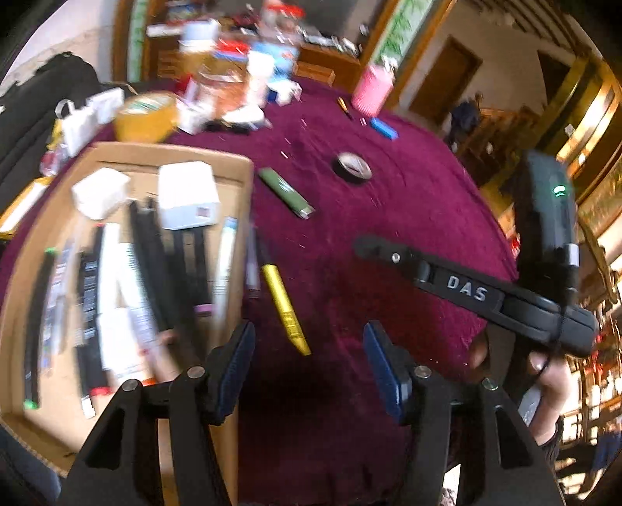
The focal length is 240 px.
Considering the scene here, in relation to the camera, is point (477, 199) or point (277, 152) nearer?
point (277, 152)

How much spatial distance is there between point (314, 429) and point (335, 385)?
1.60 inches

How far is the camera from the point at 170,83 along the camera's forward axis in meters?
0.383

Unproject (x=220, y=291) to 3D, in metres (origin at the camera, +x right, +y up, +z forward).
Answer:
(-0.070, -0.023, 0.176)

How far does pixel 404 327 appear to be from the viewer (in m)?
0.227

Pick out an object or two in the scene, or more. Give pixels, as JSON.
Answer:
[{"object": "tabletop", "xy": [389, 234]}]

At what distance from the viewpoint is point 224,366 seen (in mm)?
77

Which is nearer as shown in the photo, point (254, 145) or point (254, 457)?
point (254, 457)

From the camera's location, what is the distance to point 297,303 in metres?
0.205

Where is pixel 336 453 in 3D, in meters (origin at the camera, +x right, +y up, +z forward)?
(0.021, -0.147, 0.140)

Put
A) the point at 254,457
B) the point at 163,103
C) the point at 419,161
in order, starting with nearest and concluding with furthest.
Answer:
the point at 254,457 → the point at 163,103 → the point at 419,161

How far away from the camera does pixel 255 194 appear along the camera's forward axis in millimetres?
263

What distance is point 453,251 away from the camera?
0.335 metres

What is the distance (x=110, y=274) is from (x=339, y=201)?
26.9 cm

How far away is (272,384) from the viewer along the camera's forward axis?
159mm

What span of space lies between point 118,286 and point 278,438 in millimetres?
166

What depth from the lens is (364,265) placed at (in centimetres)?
25.6

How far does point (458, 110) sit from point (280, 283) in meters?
3.555
